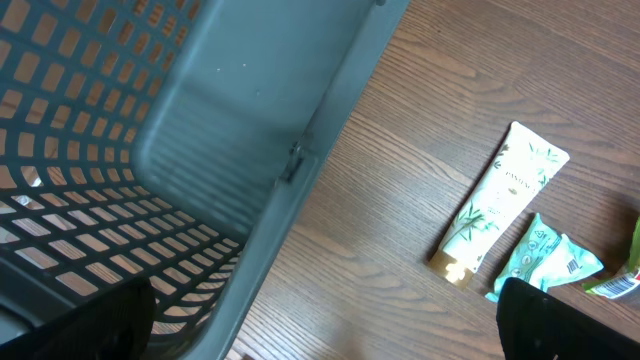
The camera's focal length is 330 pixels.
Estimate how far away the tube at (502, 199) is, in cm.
41.2
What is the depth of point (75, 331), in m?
0.063
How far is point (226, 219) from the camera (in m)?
0.448
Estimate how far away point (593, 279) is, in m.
0.392
